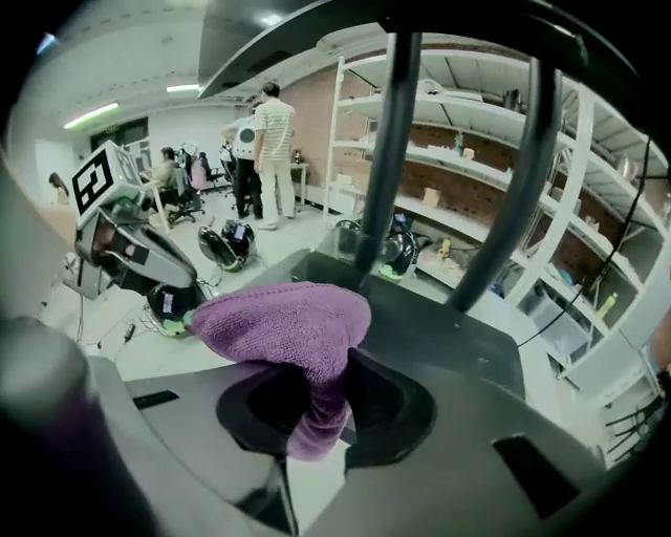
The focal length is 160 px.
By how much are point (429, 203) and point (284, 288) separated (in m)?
1.48

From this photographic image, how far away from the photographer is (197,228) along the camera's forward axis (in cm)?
183.1

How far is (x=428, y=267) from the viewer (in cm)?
120.6

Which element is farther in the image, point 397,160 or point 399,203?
point 399,203

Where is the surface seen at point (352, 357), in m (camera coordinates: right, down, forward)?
(0.012, 0.050, 0.085)

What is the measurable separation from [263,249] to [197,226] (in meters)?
1.41

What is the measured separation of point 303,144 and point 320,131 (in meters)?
0.48

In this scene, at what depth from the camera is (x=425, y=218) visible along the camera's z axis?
162.4 cm

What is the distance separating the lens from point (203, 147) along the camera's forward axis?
3.12m

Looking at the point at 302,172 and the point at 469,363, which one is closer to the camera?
the point at 469,363

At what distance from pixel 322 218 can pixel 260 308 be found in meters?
2.41

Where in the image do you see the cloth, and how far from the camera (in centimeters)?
[283, 325], 7.3 centimeters

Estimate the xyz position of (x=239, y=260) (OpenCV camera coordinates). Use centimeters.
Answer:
(-72.8, -7.2, 115.4)

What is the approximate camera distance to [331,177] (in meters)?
1.64

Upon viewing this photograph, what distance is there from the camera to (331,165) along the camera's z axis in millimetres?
1527

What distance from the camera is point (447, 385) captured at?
0.14 m

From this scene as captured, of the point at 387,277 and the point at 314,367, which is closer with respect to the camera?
the point at 314,367

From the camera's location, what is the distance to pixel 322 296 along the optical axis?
9.2cm
